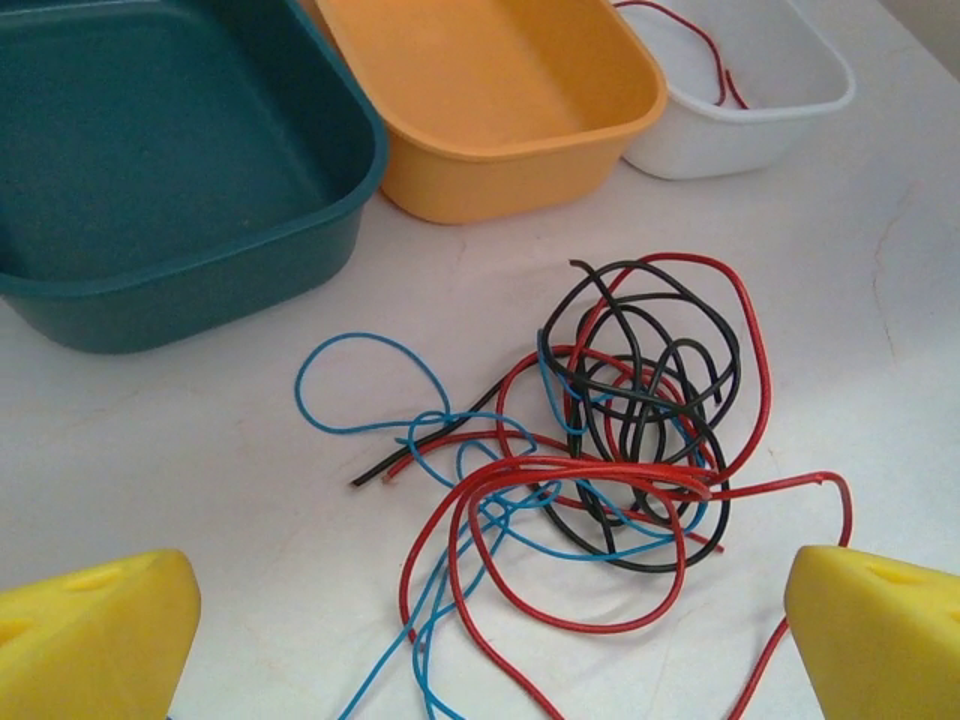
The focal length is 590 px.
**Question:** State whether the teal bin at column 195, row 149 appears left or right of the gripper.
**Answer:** left

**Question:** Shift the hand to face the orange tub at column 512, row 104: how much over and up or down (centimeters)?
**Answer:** 1.6 right; 5.6 up

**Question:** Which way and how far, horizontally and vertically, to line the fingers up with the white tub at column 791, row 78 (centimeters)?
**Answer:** 21.2 right; 7.2 up

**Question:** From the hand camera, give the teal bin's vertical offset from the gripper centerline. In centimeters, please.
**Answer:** 3.9 up

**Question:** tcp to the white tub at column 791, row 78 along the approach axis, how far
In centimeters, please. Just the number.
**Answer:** 38.5

